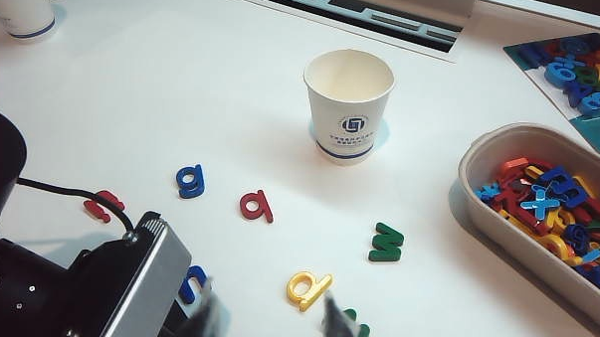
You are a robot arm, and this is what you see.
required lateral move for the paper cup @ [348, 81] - right
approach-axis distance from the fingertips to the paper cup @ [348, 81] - 31 centimeters
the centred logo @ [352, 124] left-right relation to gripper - right
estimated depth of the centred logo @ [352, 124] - 37 centimeters
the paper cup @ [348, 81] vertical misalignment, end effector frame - 10 centimeters down
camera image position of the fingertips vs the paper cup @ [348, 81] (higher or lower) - lower
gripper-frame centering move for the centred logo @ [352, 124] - 4 centimeters right, 11 centimeters down
